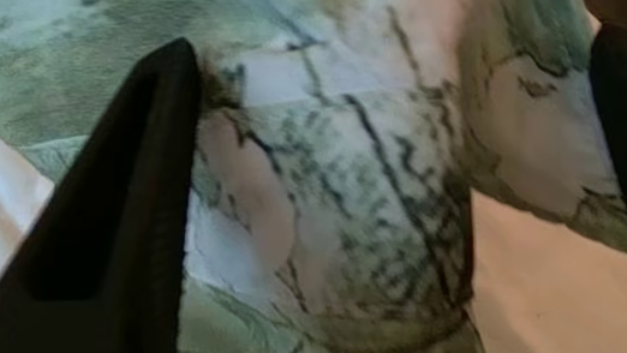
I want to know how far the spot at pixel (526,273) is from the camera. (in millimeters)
479 mm.
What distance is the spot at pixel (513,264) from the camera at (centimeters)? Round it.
Roughly 48 cm from the viewpoint.
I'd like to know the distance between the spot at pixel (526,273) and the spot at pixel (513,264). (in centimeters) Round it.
My estimate is 1 cm.
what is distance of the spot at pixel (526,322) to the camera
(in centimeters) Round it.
47 cm or so.
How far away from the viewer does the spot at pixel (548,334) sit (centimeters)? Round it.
Close to 46 cm.
